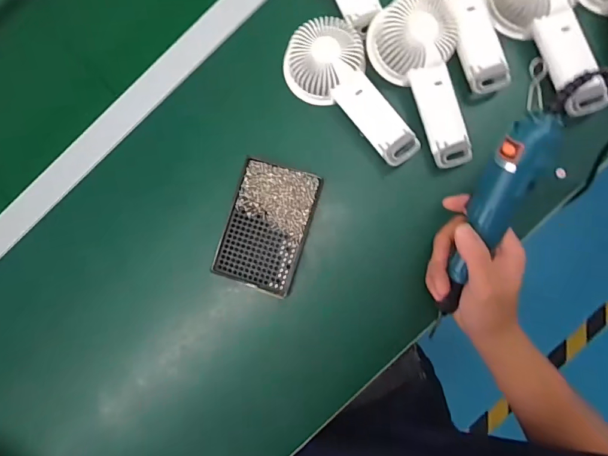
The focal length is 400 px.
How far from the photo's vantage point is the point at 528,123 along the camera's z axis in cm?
32.2

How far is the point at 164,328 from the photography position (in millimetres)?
499

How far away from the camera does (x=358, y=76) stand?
1.410 ft

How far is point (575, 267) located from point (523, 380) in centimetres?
87.1

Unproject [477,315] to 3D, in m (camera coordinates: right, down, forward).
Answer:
(0.154, 0.079, 0.380)

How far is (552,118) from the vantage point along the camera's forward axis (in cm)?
31.5

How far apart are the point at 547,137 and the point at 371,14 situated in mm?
230

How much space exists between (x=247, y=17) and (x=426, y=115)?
0.783 feet

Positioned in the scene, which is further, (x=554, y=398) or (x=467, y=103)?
(x=467, y=103)

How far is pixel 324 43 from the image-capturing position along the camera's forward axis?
16.59 inches

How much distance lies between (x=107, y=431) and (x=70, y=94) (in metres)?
0.588

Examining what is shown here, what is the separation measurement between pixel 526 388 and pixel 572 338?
879 millimetres

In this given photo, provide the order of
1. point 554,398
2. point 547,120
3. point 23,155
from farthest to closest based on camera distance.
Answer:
point 23,155, point 554,398, point 547,120

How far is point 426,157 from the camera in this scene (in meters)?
0.449

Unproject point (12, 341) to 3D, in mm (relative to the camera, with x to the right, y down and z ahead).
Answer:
(-344, 134, 444)

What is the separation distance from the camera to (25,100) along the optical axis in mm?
664

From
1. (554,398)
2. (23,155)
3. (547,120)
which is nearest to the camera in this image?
(547,120)

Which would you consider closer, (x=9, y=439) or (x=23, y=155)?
(x=9, y=439)

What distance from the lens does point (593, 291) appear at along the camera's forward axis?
1.110m

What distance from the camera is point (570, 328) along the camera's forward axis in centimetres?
111.5

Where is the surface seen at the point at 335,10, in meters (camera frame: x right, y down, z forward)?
(0.035, -0.253, 0.474)

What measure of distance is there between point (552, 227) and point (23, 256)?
1.179 metres
